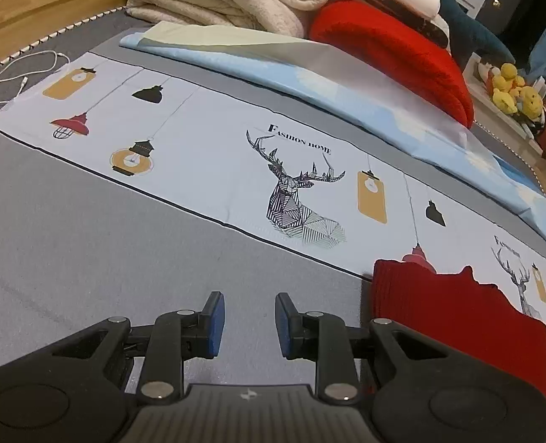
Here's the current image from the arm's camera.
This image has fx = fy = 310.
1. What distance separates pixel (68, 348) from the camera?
7.0 cm
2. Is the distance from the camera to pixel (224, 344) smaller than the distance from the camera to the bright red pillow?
Yep
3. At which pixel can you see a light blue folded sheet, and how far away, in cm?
(344, 82), 76.4 cm
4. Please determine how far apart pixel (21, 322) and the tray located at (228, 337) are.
Not found
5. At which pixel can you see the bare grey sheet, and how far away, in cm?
(92, 246), 31.3 cm
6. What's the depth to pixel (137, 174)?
39.7 cm
